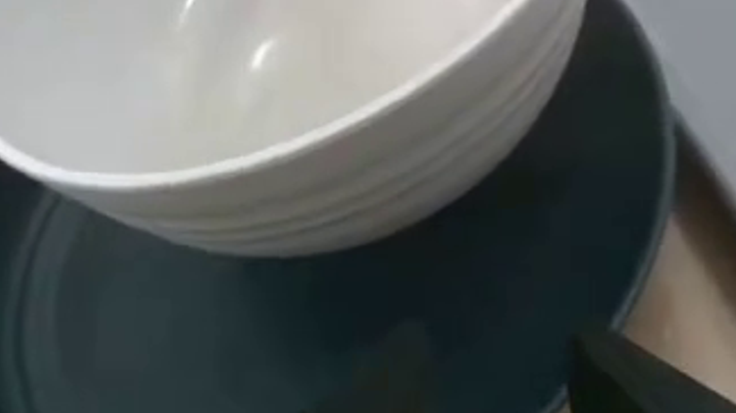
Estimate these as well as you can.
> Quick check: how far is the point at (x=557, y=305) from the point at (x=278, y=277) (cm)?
about 7.7 centimeters
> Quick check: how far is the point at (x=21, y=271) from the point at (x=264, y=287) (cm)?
about 7.1 centimeters
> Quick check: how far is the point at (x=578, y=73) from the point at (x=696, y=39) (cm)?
about 5.2 centimeters
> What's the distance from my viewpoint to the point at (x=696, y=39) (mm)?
about 212 millimeters
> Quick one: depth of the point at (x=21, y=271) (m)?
about 0.214 meters
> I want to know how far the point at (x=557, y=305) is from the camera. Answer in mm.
about 158 millimeters
